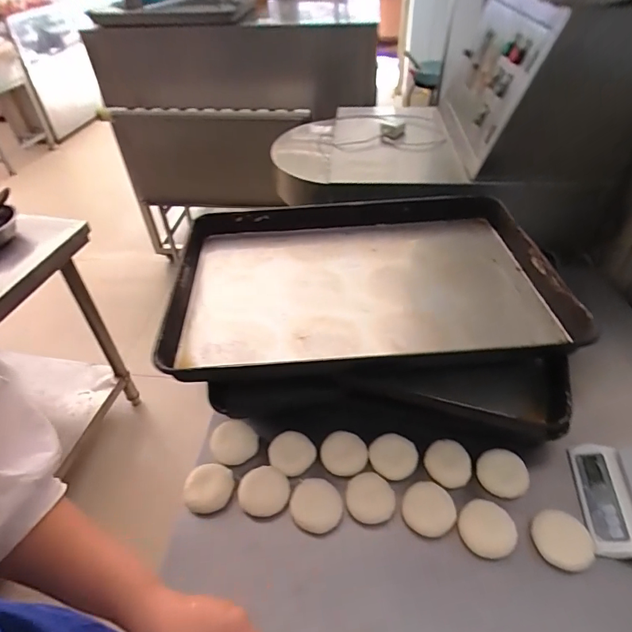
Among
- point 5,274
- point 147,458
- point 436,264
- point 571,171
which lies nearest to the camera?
point 436,264

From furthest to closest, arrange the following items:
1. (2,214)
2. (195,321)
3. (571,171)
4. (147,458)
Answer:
(147,458) → (2,214) → (571,171) → (195,321)

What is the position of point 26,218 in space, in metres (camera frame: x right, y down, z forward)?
(-0.844, -0.284, 1.242)

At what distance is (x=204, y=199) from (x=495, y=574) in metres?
1.606

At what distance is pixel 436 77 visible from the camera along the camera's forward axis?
1780 mm

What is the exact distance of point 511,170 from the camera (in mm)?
886

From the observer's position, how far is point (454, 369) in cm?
61.7

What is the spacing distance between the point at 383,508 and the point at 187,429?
1275 mm

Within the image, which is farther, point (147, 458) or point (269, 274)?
point (147, 458)

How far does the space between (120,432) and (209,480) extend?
1218 mm

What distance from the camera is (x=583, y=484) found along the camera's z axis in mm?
593

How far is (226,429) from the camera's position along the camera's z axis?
65.9 cm

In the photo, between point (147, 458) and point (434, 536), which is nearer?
point (434, 536)

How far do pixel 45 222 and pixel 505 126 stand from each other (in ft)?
4.058

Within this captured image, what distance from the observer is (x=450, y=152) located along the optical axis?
1.022 meters

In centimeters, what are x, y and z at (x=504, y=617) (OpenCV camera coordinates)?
(21.8, 34.8, 49.2)

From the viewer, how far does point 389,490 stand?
0.590 metres

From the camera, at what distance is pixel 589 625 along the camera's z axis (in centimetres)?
48.5

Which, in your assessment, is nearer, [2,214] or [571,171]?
[571,171]

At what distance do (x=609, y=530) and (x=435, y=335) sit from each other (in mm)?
324

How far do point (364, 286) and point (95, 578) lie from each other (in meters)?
0.522

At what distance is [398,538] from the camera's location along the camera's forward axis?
1.810 ft

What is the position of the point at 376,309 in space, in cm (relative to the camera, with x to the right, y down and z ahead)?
(9.6, -1.0, 68.0)
